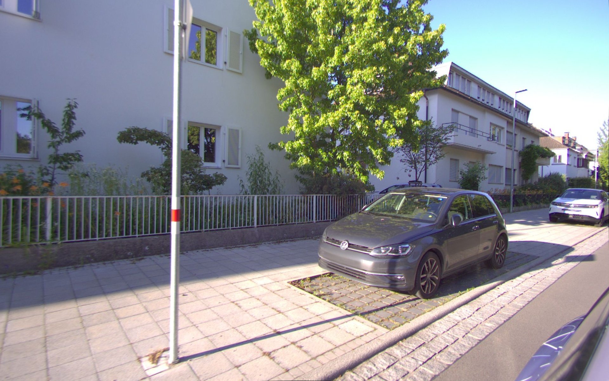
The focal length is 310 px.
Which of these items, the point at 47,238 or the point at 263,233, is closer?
the point at 47,238

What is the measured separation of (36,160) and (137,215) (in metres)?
3.14

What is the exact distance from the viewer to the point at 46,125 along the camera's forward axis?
6970mm

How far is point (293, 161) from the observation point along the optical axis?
969 cm

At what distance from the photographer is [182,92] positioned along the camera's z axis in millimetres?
2675

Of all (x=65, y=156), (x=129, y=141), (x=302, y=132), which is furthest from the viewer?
(x=302, y=132)

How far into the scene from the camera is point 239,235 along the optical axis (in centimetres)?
705

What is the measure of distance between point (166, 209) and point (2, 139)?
3572 mm

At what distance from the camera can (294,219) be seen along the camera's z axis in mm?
9491

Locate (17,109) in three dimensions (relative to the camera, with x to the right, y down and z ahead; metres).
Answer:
(-6.11, -1.61, 6.81)

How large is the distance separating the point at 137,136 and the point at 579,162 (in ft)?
197

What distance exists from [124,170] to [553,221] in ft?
57.0

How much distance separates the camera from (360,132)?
9.72 m

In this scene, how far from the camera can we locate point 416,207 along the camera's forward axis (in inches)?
248

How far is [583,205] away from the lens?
1388cm

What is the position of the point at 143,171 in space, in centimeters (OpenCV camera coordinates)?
(-376, -34, 754)

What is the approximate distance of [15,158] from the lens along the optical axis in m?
6.65

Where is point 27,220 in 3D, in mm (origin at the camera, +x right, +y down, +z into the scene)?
(-4699, 553, 5419)

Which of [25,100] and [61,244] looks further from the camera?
[25,100]

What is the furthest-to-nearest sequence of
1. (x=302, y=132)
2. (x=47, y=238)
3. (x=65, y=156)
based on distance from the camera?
(x=302, y=132) → (x=65, y=156) → (x=47, y=238)

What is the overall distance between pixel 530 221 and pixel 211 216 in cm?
1398

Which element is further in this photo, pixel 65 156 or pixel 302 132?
pixel 302 132

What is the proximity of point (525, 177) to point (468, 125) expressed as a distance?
1196 centimetres
